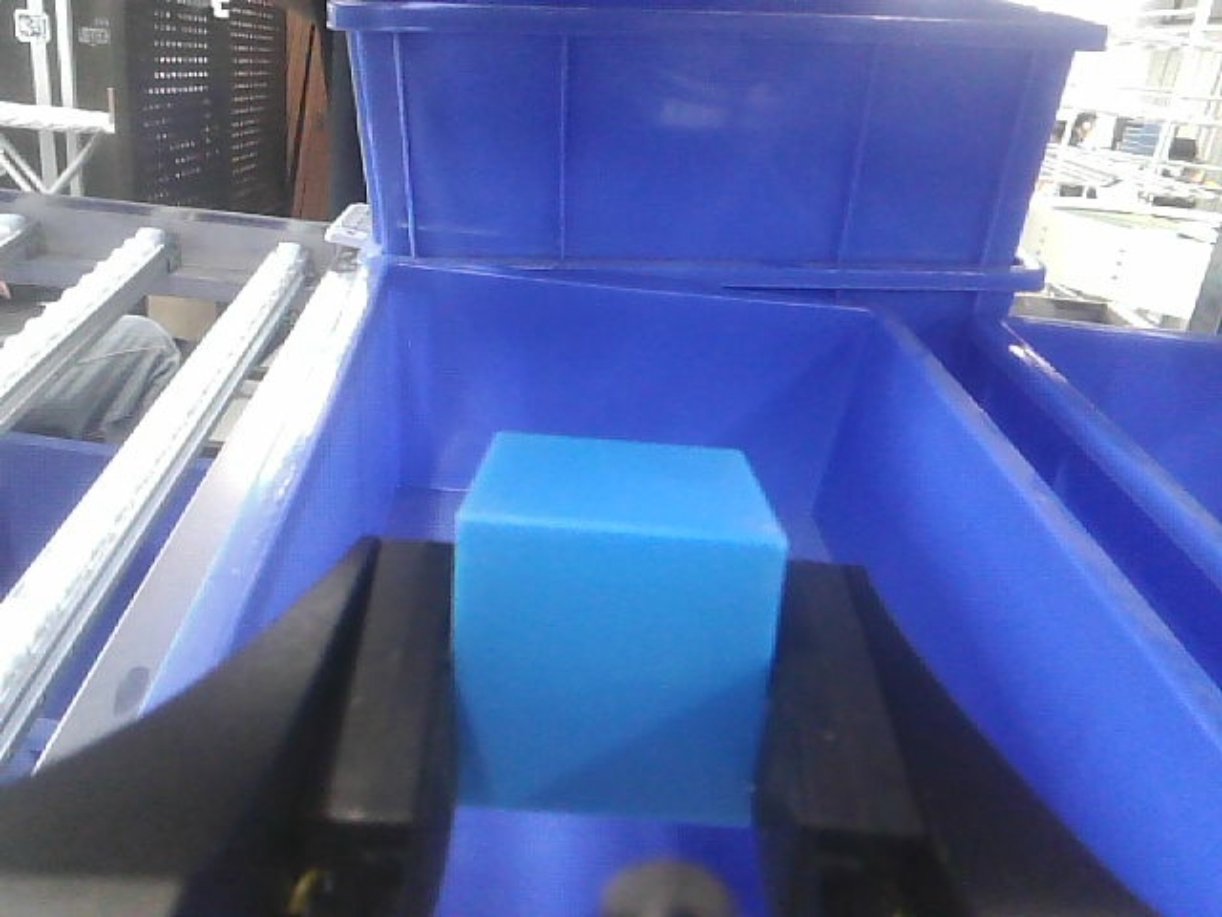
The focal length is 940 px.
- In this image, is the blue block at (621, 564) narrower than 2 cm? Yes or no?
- no
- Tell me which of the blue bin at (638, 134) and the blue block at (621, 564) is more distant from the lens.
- The blue bin is further away.
